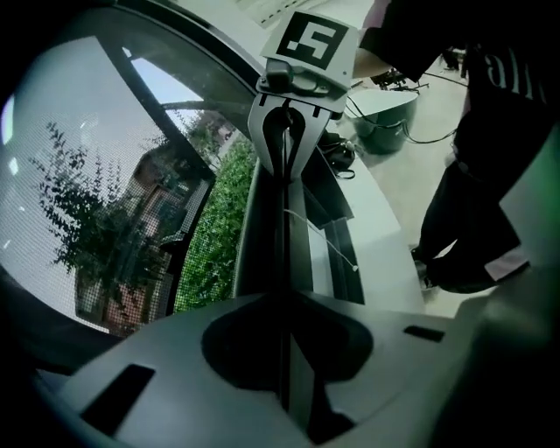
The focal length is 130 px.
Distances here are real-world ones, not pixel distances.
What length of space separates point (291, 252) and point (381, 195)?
84.5 cm

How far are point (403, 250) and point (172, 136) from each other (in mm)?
1064

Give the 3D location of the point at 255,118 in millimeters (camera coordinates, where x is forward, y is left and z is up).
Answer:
(135, 32, 129)

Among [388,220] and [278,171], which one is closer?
[278,171]

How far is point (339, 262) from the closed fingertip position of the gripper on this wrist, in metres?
0.672

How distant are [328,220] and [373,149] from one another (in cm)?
130.1

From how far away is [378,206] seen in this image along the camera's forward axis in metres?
0.679

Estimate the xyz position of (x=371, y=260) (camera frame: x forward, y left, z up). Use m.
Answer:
(0.587, -0.455, -0.186)

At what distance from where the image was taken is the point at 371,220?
673mm

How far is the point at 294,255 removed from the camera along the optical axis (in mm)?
132

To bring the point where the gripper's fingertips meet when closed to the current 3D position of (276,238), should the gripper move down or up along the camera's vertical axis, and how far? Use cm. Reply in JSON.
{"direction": "up", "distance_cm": 3.8}

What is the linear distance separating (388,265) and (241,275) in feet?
2.325

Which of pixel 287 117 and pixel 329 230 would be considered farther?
pixel 329 230

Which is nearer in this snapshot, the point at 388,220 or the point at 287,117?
the point at 287,117

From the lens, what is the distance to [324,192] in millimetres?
635

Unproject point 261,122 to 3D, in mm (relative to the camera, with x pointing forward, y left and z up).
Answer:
(137, 25, 123)

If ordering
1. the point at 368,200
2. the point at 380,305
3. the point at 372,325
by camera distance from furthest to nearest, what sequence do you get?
the point at 368,200, the point at 380,305, the point at 372,325

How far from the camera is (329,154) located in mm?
870

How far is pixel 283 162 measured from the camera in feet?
0.591

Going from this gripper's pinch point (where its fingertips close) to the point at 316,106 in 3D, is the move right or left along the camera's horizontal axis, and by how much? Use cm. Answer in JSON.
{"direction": "right", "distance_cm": 3.1}

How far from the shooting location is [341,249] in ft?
2.298

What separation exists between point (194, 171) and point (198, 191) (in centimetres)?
8.9

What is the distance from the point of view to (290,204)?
0.155 metres

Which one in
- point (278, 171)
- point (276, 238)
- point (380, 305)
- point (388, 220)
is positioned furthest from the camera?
point (388, 220)

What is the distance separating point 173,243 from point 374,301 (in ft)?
2.742

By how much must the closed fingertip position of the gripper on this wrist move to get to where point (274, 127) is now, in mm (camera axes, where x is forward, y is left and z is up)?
(46, 19, 185)

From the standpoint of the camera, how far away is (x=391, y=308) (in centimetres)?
44.8
